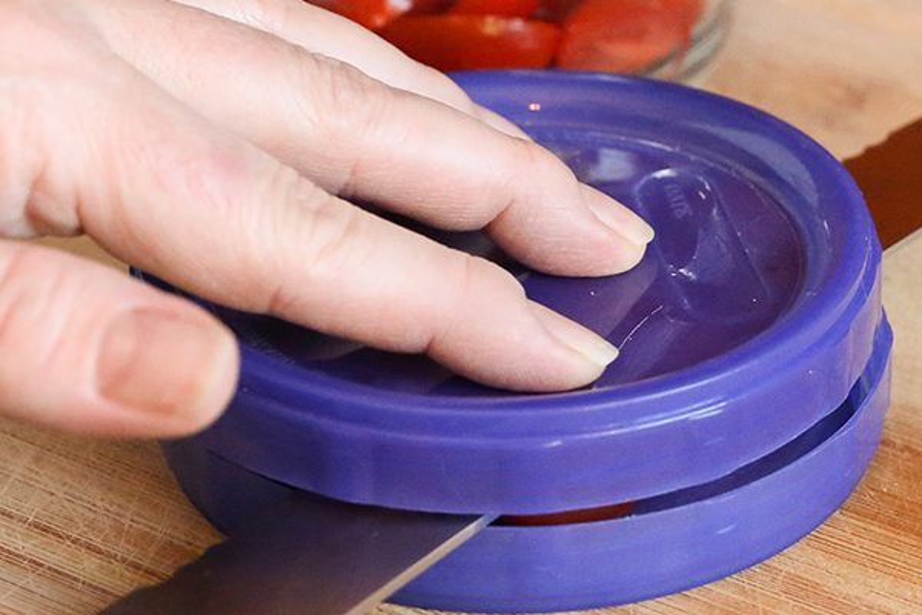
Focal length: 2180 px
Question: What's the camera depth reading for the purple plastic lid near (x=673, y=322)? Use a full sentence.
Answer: From where the picture was taken, the purple plastic lid near (x=673, y=322) is about 33.7 centimetres away.

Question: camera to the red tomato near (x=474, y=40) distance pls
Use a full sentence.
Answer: Measured from the camera, the red tomato near (x=474, y=40) is 43.6 centimetres away.

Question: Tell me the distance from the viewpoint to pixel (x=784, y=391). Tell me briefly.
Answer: Along the camera's viewing axis, pixel (x=784, y=391) is 31.5 centimetres out.

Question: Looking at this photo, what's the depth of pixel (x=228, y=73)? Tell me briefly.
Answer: The range from the camera to pixel (x=228, y=73) is 33.1 centimetres.

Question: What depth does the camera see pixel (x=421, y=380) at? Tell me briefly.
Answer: Pixel (x=421, y=380) is at a depth of 32.4 centimetres.

